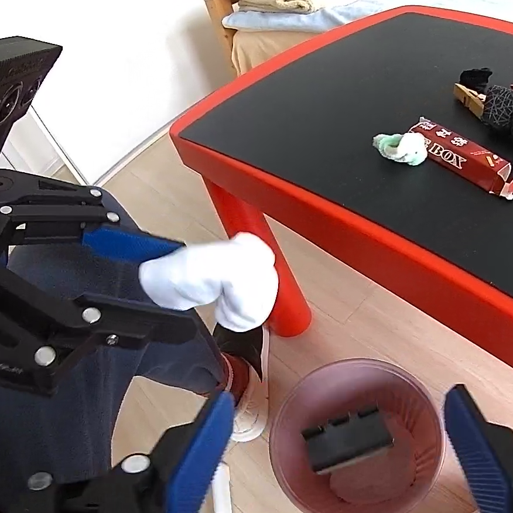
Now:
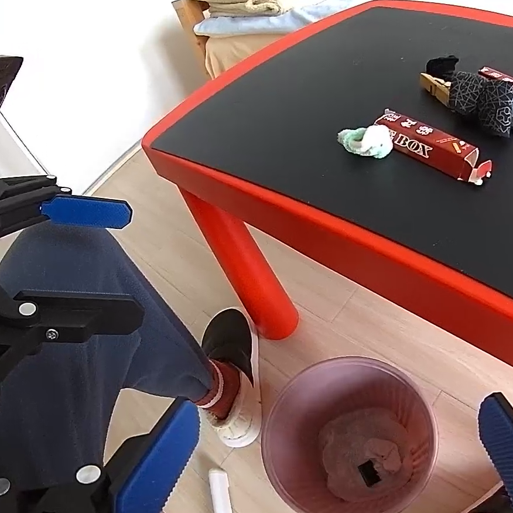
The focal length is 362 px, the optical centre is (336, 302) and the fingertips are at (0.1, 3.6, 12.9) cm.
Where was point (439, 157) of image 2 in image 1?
[473, 169]
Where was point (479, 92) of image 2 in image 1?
out of view
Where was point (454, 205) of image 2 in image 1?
[484, 217]
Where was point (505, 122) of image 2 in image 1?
out of view
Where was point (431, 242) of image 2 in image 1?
[462, 252]
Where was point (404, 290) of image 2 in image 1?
[429, 296]
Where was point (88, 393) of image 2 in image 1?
[101, 380]
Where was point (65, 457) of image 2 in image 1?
[75, 442]
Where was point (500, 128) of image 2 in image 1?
out of view
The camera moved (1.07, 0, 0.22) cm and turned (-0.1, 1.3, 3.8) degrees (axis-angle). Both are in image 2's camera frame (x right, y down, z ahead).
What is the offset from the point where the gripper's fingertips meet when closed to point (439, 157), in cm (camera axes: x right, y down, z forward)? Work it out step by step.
Match in image 1: (473, 169)
Lens distortion: too large to triangulate
Depth ≈ 21.0 cm
Right of the camera ≈ 6.6 cm
Down from the camera ≈ -9.2 cm
From the fingertips = (right, down, depth) − fingertips = (6.6, -9.2, 21.0) − (0.1, 3.6, 12.9) = (6.5, -12.8, 8.1) cm
Would closing now pinch that exact spot? no
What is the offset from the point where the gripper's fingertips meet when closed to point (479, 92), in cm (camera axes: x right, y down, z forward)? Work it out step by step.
Match in image 1: out of view, so can't triangulate
Depth ≈ 21.2 cm
Right of the camera ≈ 10.2 cm
Down from the camera ≈ -15.0 cm
From the fingertips = (right, down, depth) − fingertips = (10.2, -15.0, 21.2) − (0.1, 3.6, 12.9) = (10.1, -18.6, 8.3) cm
Would closing now pinch that exact spot? no
